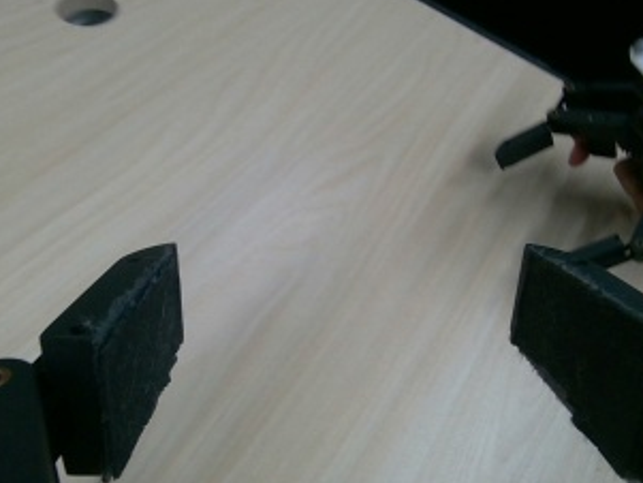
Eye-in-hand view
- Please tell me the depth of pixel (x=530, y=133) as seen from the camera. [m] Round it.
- Depth: 0.34 meters.
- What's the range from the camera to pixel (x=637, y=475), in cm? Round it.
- 7 centimeters, roughly.
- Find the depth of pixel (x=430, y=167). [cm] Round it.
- I'd estimate 37 centimeters.
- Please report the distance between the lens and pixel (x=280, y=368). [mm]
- 266 millimeters from the camera.
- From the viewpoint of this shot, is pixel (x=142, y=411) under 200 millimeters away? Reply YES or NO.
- YES
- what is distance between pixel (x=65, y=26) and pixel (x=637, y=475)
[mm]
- Estimated: 450 millimeters.
